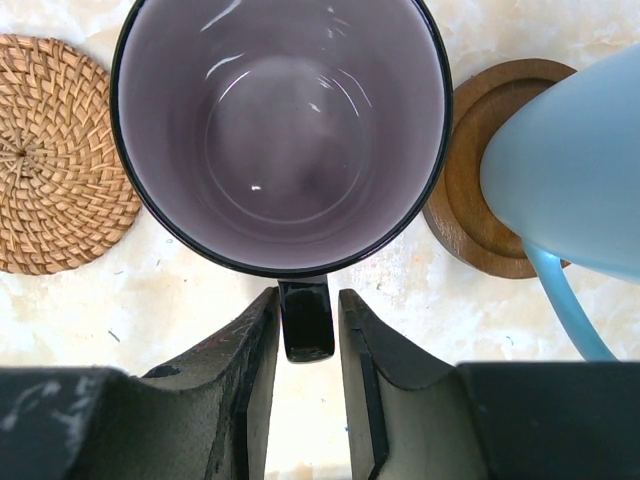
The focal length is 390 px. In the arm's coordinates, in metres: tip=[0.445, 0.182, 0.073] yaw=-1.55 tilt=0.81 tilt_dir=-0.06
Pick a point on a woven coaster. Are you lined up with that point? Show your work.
Woven coaster: pixel (70, 202)
Spot straight below the gripper: (310, 296)
Gap right in the image ≈ -0.110 m
Gap up in the image ≈ 0.037 m
Image right, in the arm's axes = (cos(yaw), sin(yaw)) = (cos(-1.55), sin(-1.55)) = (0.021, -1.000)
Image up, in the arm's axes = (-sin(yaw), cos(yaw)) = (1.000, 0.021)
Move = gap right · image right + gap up · image up = -0.110 · (0.021, -1.000) + 0.037 · (1.000, 0.021) = (0.035, 0.111) m
Target = tip + move = (0.445, 0.182) + (0.035, 0.111) = (0.480, 0.293) m
Distance to move = √(0.035² + 0.111²) = 0.116 m
Lined up (within 0.02 m)? 0.116 ≥ 0.02, so no
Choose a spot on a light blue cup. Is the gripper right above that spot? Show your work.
Light blue cup: pixel (561, 165)
Spot straight below the gripper: (310, 296)
Gap right in the image ≈ 0.084 m
Gap up in the image ≈ 0.048 m
Image right, in the arm's axes = (cos(yaw), sin(yaw)) = (cos(-1.55), sin(-1.55)) = (0.021, -1.000)
Image up, in the arm's axes = (-sin(yaw), cos(yaw)) = (1.000, 0.021)
Move = gap right · image right + gap up · image up = 0.084 · (0.021, -1.000) + 0.048 · (1.000, 0.021) = (0.050, -0.083) m
Target = tip + move = (0.445, 0.182) + (0.050, -0.083) = (0.495, 0.099) m
Distance to move = √(0.050² + (-0.083)²) = 0.097 m
Lined up (within 0.02 m)? 0.097 ≥ 0.02, so no
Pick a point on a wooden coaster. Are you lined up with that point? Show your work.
Wooden coaster: pixel (458, 215)
Spot straight below the gripper: (310, 296)
Gap right in the image ≈ 0.078 m
Gap up in the image ≈ 0.032 m
Image right, in the arm's axes = (cos(yaw), sin(yaw)) = (cos(-1.55), sin(-1.55)) = (0.021, -1.000)
Image up, in the arm's axes = (-sin(yaw), cos(yaw)) = (1.000, 0.021)
Move = gap right · image right + gap up · image up = 0.078 · (0.021, -1.000) + 0.032 · (1.000, 0.021) = (0.034, -0.077) m
Target = tip + move = (0.445, 0.182) + (0.034, -0.077) = (0.479, 0.105) m
Distance to move = √(0.034² + (-0.077)²) = 0.084 m
Lined up (within 0.02 m)? 0.084 ≥ 0.02, so no
